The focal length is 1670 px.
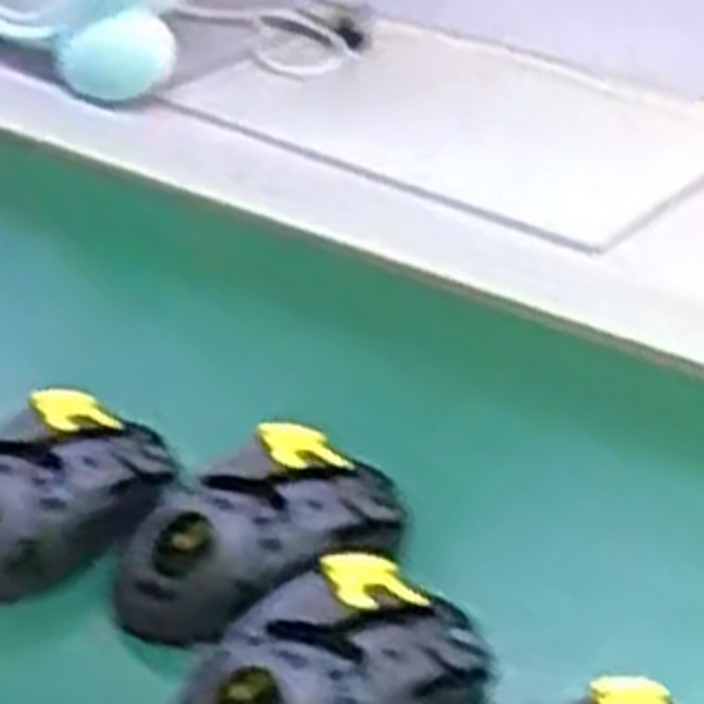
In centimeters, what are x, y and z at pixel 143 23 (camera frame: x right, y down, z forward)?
(-12.0, -18.9, 95.9)

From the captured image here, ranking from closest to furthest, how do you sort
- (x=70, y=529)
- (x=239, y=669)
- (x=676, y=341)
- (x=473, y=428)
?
1. (x=239, y=669)
2. (x=70, y=529)
3. (x=676, y=341)
4. (x=473, y=428)

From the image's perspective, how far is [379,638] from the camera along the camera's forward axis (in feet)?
1.754

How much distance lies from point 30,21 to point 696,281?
17.17 inches

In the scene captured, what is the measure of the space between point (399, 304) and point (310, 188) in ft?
0.305

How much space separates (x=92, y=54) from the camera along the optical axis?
3.175 ft

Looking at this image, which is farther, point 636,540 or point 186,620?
point 636,540

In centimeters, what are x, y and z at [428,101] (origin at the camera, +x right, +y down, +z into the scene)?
(5.0, -16.5, 110.7)

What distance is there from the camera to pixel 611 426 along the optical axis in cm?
82.0

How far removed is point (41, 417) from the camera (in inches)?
25.36

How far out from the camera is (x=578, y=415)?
82.9cm

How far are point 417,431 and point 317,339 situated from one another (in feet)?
0.245

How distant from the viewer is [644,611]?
0.822 m

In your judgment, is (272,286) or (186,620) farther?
(272,286)

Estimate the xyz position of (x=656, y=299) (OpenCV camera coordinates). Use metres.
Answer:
(0.143, -0.025, 0.800)

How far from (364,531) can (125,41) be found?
17.68 inches

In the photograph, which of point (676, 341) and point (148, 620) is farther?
point (676, 341)

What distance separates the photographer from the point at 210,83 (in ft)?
3.448

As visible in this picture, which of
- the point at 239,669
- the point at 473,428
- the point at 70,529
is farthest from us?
the point at 473,428

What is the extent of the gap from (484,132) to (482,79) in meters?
0.037

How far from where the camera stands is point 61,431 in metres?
0.642

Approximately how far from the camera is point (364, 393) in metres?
0.899
